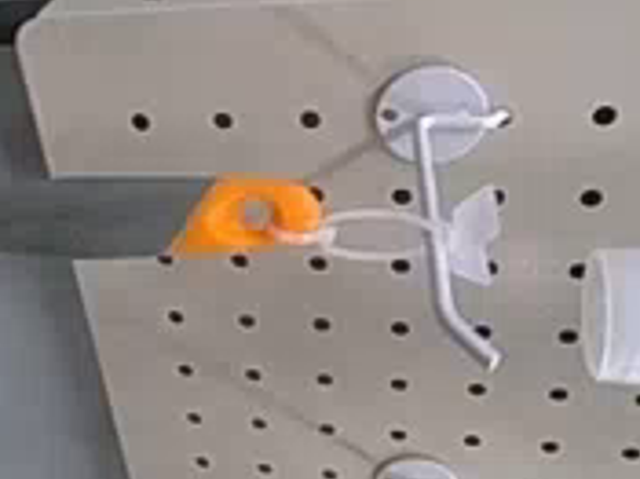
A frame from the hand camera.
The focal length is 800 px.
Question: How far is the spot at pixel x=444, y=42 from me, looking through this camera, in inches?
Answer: 9.5

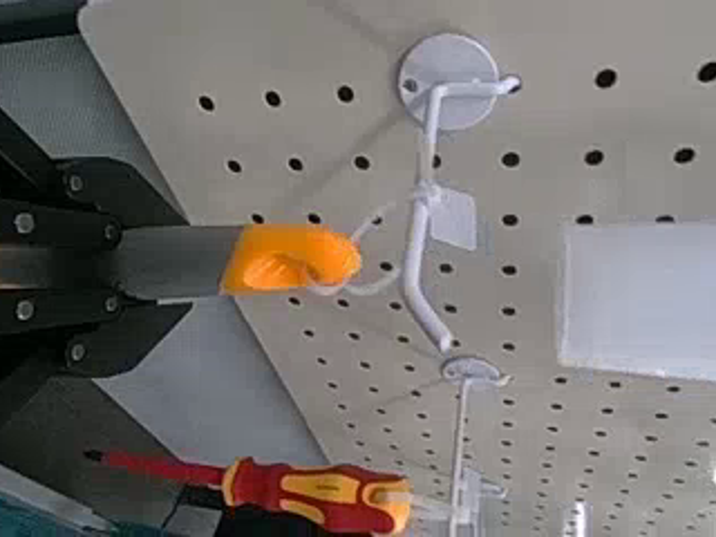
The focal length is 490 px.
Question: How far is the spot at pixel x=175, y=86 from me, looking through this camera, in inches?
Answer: 7.6

